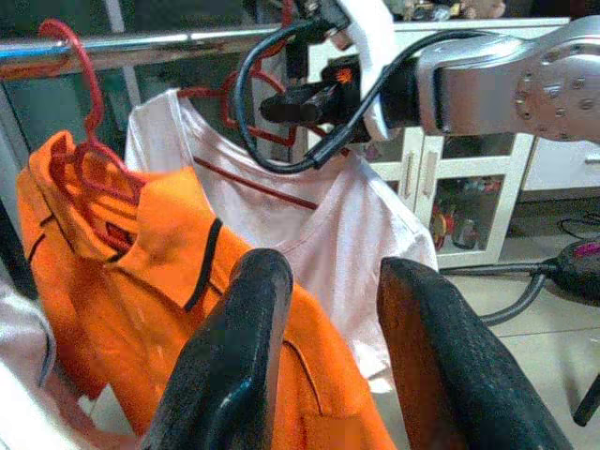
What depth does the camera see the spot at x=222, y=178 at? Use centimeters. About 38.1 cm
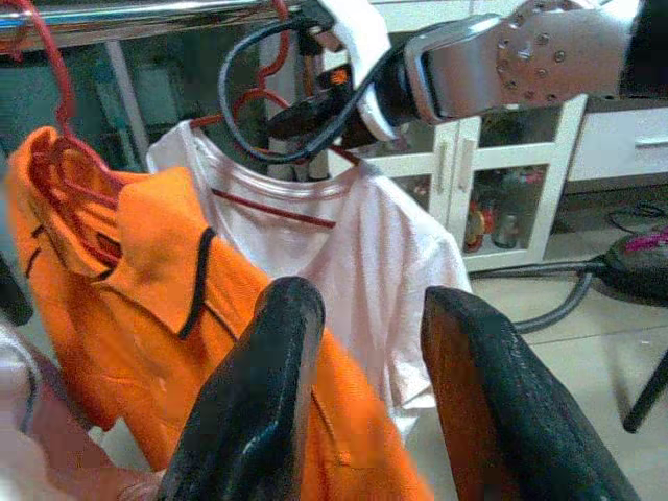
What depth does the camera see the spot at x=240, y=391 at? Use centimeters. About 6.3 cm
